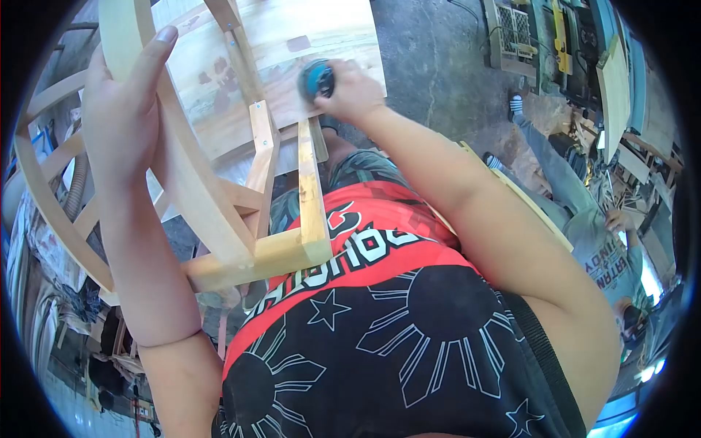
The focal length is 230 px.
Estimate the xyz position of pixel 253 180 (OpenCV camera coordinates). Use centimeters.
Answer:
(-14.4, -7.2, 32.9)

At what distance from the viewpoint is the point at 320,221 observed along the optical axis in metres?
0.23

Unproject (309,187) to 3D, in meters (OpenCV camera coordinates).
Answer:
(-0.045, -0.050, 0.283)

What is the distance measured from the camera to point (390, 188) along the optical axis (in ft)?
1.50

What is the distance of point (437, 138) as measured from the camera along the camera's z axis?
28.1 cm

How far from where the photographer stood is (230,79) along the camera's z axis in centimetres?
37.6

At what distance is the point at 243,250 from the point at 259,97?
0.39 metres

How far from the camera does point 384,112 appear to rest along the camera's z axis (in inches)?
13.33

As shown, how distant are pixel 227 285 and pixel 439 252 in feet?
0.78

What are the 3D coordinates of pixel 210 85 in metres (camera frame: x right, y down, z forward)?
(-0.303, -0.318, 0.365)

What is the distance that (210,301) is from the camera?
1.23 m

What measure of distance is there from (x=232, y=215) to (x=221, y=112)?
0.38 meters

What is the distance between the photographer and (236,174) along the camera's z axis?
1.983ft

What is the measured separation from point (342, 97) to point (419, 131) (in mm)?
155

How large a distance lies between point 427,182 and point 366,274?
0.610ft

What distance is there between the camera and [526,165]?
4.573 feet

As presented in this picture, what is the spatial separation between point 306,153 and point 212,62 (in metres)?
0.33

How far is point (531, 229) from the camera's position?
0.17m
